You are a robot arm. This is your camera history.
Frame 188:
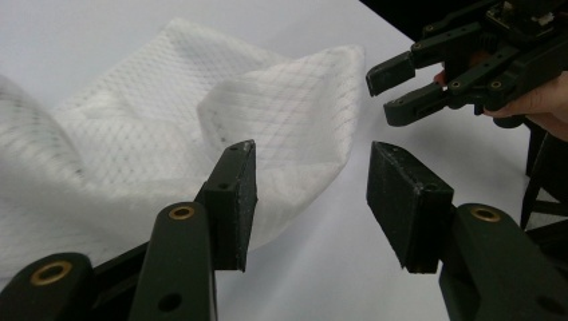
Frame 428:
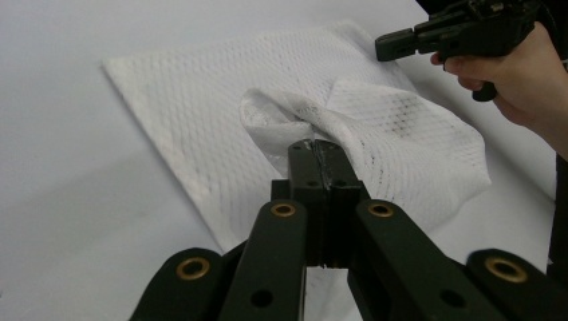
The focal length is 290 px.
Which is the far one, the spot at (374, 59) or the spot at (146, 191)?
the spot at (374, 59)
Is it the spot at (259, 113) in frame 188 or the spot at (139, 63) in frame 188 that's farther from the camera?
the spot at (139, 63) in frame 188
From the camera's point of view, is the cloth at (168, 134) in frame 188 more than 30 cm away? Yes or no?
no
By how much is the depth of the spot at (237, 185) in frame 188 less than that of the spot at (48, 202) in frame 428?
5.4 cm
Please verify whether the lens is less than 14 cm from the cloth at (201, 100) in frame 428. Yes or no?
no
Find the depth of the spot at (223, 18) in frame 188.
29.2 cm
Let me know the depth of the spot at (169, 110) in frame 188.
22.0 cm
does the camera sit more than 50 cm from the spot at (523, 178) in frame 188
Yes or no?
no
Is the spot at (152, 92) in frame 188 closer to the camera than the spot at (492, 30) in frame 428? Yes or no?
yes
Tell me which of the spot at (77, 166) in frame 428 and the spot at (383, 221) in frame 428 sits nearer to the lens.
the spot at (383, 221) in frame 428
